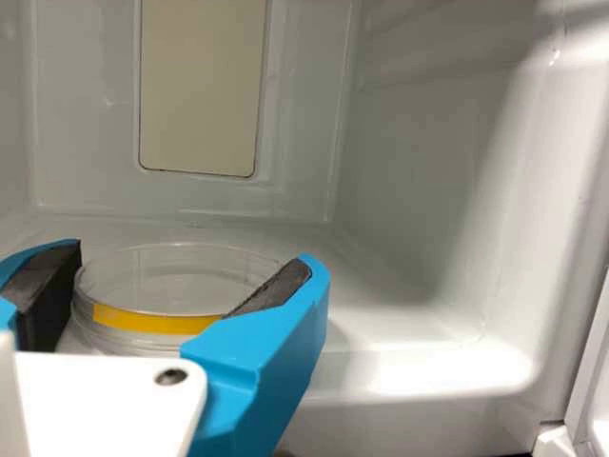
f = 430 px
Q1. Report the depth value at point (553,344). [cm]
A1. 13.7 centimeters.

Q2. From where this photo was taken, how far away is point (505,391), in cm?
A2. I'd estimate 13.6 centimeters.

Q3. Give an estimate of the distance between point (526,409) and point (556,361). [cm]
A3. Just about 1.8 centimeters.

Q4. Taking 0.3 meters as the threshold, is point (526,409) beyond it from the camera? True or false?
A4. False.

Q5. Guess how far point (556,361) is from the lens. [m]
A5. 0.137 meters from the camera.

